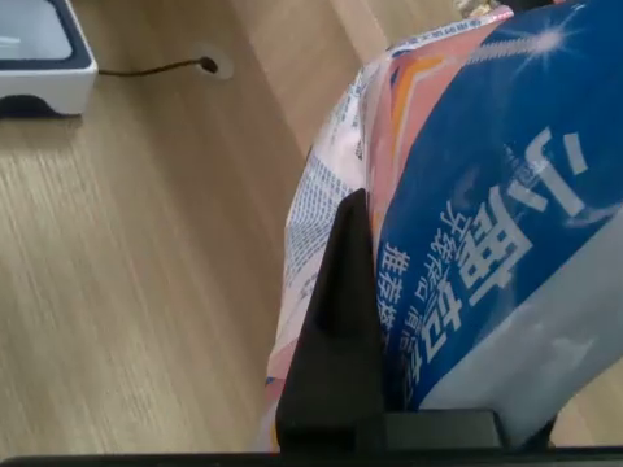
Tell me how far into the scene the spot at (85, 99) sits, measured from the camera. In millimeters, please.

401 millimeters.

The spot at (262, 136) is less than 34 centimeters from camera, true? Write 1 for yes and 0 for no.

0

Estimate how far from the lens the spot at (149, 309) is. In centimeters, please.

39.2 centimeters.

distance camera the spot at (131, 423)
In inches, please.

13.7 inches.

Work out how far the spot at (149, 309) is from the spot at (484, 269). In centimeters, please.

37.6 centimeters.

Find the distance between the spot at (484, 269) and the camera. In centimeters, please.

6.1 centimeters.

